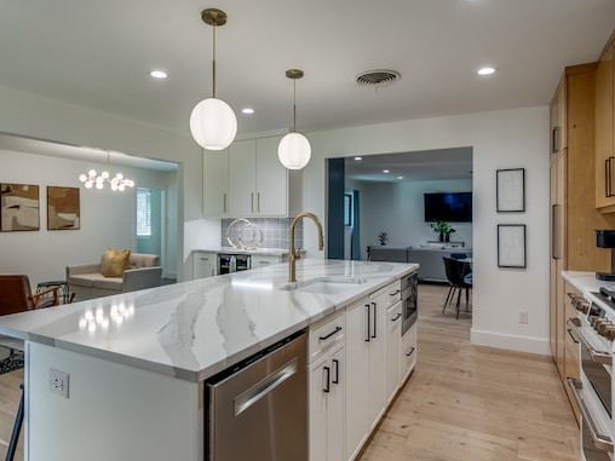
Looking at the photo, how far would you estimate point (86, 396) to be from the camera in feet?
4.12

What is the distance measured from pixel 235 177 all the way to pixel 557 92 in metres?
3.60

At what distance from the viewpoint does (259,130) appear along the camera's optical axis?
4815mm

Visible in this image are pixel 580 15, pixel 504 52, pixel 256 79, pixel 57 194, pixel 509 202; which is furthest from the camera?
pixel 57 194

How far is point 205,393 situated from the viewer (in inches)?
41.3

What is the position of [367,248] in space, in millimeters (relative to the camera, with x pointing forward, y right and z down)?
(9675, 1543, 451)

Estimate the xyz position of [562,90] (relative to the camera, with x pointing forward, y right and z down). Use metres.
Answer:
(2.86, 1.98, -1.09)

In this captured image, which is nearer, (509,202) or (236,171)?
(509,202)

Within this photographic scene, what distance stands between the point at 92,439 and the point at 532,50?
3.12 meters

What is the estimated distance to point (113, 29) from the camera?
2222 mm

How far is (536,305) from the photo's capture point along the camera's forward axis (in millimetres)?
3706

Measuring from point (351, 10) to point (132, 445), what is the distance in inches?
84.9

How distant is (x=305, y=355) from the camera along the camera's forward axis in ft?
4.97

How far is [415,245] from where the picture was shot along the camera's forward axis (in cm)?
965

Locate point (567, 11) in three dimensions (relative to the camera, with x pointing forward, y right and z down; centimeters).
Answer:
(198, 141, -119)

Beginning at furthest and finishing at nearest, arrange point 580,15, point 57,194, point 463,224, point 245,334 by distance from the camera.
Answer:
point 463,224 > point 57,194 > point 580,15 > point 245,334

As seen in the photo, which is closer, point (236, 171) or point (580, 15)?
point (580, 15)

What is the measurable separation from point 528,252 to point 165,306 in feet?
11.3

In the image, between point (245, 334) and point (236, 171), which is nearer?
point (245, 334)

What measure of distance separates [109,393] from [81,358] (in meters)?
0.17

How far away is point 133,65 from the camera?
275cm

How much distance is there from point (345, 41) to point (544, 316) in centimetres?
319

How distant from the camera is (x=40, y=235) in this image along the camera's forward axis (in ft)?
21.4
